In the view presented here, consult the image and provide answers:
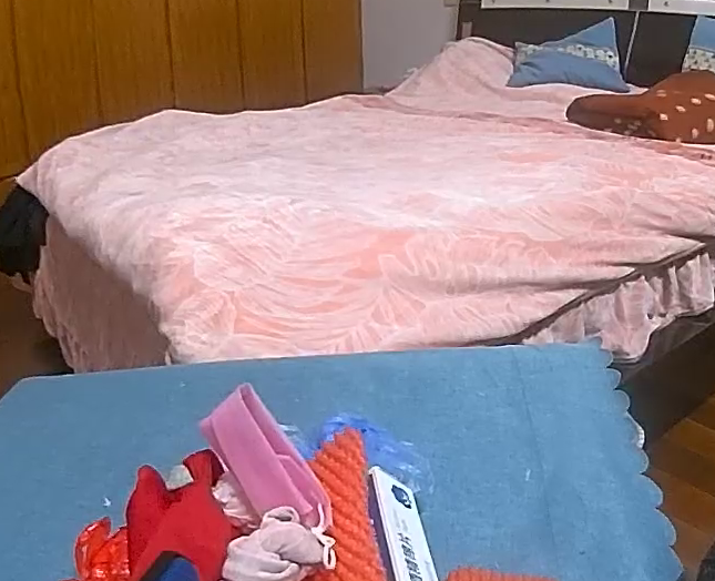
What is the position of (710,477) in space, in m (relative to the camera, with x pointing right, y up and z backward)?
(0.659, -0.348, -1.124)

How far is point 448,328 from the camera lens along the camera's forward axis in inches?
32.84

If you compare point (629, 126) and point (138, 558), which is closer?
point (138, 558)

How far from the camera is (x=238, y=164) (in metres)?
1.401

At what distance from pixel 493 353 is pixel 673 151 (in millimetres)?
1058

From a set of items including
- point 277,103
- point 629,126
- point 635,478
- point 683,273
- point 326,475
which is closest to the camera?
point 326,475

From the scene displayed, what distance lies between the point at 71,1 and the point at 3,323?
59.60 inches

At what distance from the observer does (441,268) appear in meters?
0.876

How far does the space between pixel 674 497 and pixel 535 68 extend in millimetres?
1714

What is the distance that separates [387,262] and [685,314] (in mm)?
671

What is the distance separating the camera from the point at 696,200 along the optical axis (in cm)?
115.0

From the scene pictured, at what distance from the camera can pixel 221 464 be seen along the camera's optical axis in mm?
380

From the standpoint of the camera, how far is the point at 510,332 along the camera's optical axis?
86.6 cm

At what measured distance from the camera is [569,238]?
98.9 cm

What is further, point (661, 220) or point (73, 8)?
point (73, 8)

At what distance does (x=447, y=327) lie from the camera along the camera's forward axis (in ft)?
2.738

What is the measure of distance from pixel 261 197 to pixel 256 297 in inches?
10.19

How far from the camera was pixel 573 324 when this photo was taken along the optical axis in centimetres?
99.4

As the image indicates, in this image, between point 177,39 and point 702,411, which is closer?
point 702,411

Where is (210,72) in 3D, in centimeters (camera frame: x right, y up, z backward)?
(-77.0, 110.2, -328.5)

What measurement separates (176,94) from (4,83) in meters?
0.880

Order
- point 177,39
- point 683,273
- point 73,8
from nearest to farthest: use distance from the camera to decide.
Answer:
1. point 683,273
2. point 73,8
3. point 177,39

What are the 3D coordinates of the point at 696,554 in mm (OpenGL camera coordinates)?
(548, -432, -954)
